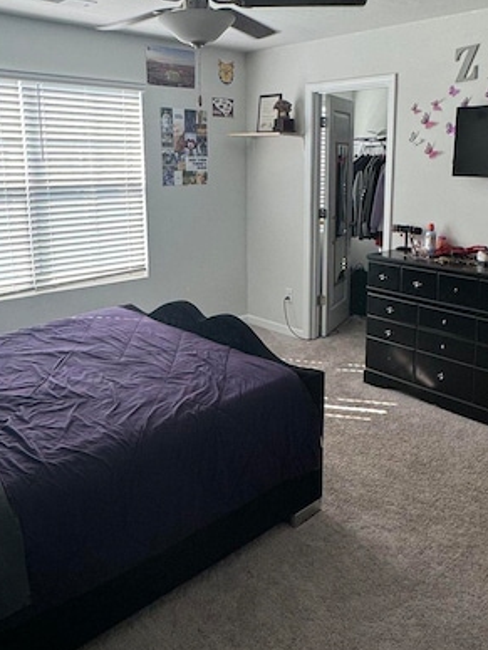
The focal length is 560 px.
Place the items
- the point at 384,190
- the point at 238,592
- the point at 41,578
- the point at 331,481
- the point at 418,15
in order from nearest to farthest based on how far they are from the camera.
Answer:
the point at 41,578 → the point at 238,592 → the point at 331,481 → the point at 418,15 → the point at 384,190

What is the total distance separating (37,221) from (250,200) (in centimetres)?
187

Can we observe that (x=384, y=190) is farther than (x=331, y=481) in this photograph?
Yes

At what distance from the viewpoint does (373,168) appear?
4.73 meters

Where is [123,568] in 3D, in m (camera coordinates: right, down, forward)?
(-0.38, 0.77, 1.95)

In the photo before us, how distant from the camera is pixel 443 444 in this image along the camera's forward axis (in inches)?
123

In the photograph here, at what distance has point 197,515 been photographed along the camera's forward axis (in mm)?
2117

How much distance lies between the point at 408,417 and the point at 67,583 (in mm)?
2243

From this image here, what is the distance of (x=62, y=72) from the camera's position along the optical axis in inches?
150

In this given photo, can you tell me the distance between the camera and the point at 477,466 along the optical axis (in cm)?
292

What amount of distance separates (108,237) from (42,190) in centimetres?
61

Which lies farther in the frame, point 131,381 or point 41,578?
point 131,381

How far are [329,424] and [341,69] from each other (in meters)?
2.65

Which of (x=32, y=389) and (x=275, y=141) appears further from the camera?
(x=275, y=141)

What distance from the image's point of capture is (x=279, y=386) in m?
2.38

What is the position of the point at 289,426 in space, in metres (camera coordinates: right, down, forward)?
(0.19, 0.40, 2.36)

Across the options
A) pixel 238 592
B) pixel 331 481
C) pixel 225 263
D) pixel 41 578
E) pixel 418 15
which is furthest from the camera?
pixel 225 263

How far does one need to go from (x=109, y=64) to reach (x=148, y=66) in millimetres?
325

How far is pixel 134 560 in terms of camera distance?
197 cm

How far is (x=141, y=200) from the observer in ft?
14.6

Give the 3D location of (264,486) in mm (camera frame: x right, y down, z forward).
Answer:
(87, 617, 2306)

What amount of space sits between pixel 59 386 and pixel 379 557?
1.46 metres

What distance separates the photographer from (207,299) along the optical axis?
5.07m
